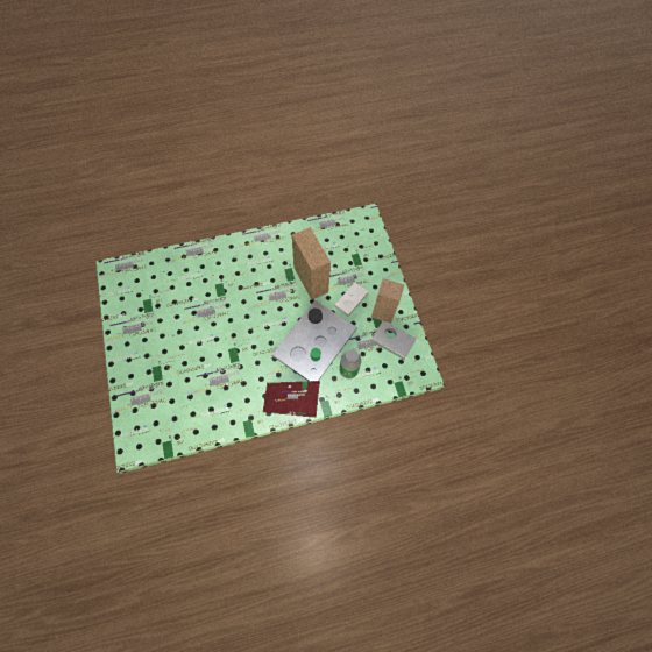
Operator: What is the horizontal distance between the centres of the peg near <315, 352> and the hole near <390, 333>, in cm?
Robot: 19.9
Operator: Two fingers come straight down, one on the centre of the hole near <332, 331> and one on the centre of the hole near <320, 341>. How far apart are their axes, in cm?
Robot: 4.1
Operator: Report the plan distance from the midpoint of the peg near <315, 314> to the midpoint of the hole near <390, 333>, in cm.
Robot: 19.7
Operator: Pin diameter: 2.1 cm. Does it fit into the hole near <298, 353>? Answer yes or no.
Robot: yes
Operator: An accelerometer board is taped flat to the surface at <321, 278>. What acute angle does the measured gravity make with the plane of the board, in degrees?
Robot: 0
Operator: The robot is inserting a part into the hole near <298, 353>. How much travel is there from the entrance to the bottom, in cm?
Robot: 1.0
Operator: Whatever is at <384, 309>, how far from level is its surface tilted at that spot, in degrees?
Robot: 90
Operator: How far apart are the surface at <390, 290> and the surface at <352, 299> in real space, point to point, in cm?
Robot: 14.8
